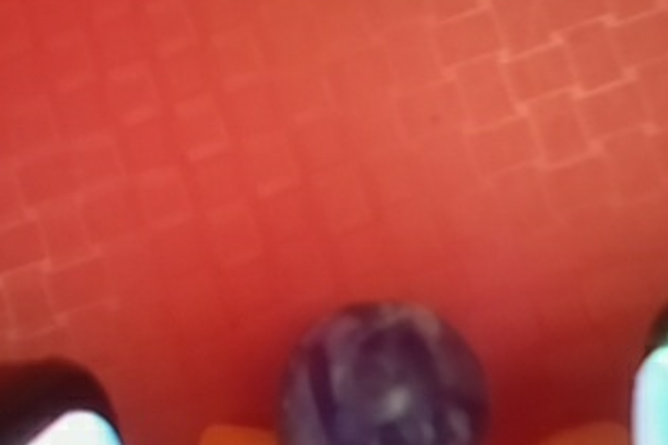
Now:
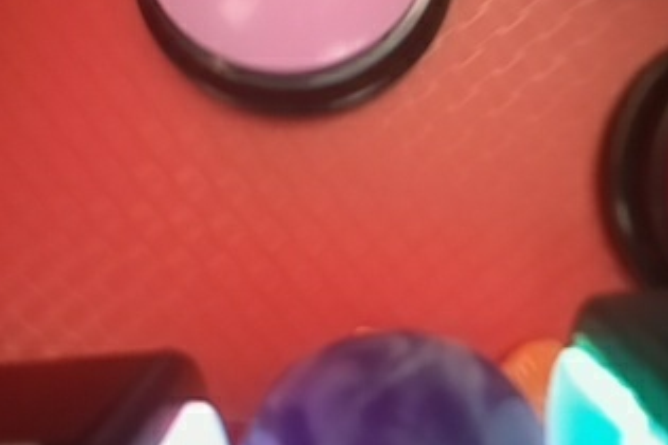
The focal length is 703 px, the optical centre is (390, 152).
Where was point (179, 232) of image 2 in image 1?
[50, 71]
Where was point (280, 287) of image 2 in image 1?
[185, 233]
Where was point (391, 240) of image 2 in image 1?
[415, 222]
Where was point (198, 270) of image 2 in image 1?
[55, 149]
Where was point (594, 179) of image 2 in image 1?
out of view
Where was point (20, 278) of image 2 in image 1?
out of view
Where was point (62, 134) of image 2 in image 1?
out of view
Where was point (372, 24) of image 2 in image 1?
out of view
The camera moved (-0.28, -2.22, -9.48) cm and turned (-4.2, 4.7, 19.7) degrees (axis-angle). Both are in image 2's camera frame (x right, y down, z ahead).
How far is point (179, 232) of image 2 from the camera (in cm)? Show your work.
Match in image 1: (50, 71)
Lens distortion: small
With the camera's turn undone = (50, 71) rotated by (4.2, -4.7, -19.7) degrees = (-42, 151)
Shift in x = -42 - 179 = -221 px
Pixels from centre = -42 - 390 = -432 px
Depth = (focal length · move right - pixels from centre · move ahead) / shift = (703 · (-0.28) - (-432) · (-9.48)) / (-221) = (-196.84 - 4095.36) / (-221) = -4292.2 / (-221) = 19.4 cm
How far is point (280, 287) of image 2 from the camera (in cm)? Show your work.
Match in image 1: (185, 233)
Lens distortion: small
With the camera's turn undone = (185, 233) rotated by (4.2, -4.7, -19.7) degrees = (156, 259)
Shift in x = 156 - 280 = -124 px
Pixels from centre = 156 - 390 = -234 px
Depth = (focal length · move right - pixels from centre · move ahead) / shift = (703 · (-0.28) - (-234) · (-9.48)) / (-124) = (-196.84 - 2218.32) / (-124) = -2415.16 / (-124) = 19.5 cm
